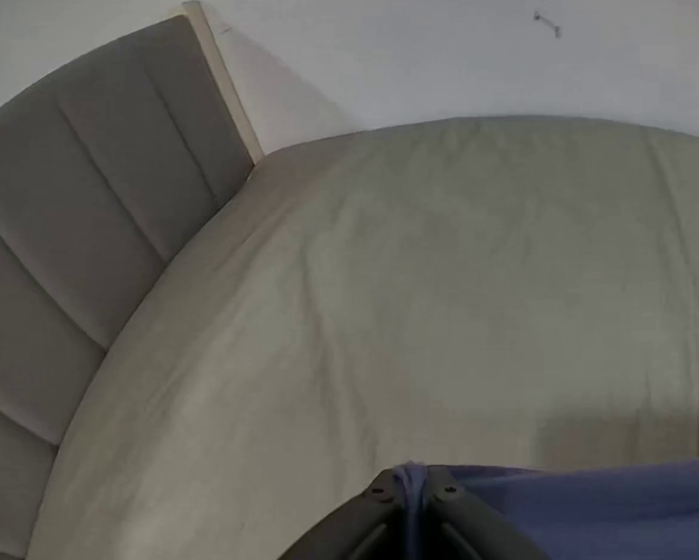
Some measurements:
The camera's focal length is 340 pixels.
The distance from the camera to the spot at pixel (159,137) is forty-seven centimetres.
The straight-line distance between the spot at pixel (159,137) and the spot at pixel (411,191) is forty-one centimetres.
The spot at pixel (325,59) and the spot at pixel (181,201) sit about thirty-five centimetres from each other.
